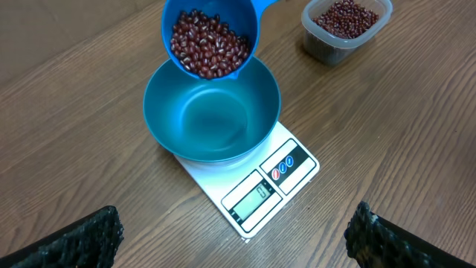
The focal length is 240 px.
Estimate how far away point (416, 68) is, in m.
0.46
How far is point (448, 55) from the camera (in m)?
0.47
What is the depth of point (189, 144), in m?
0.34
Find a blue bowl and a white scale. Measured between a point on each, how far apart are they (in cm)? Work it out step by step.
Blue bowl: at (212, 117), depth ≈ 35.6 cm
White scale: at (251, 183), depth ≈ 33.3 cm
Offset across the image ≈ 10.8 cm
Depth offset = 35.6 - 33.3 = 2.3 cm
Total distance = sqrt(offset across the image^2 + depth offset^2) = sqrt(10.8^2 + 2.3^2) = 11.0 cm
